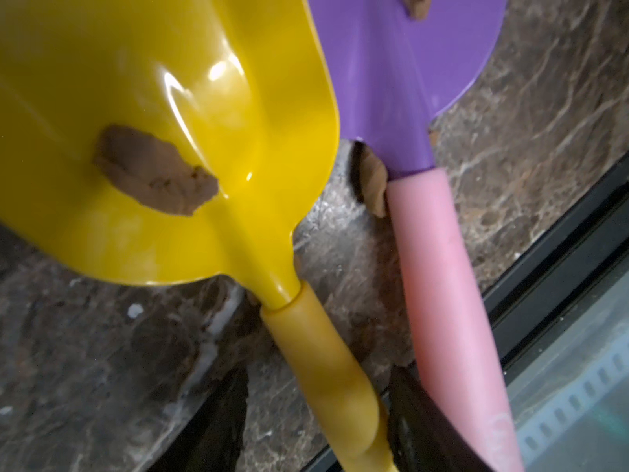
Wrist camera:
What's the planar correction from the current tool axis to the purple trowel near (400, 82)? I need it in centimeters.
You'd move 2.4 cm right and 8.9 cm up.
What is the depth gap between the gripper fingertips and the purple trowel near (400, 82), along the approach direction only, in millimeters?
Around 20 mm forward.
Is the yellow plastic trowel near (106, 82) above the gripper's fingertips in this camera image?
Yes.
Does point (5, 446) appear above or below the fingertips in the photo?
In the photo, point (5, 446) is below the fingertips.
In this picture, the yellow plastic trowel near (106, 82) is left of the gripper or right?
Left, judging by the image.
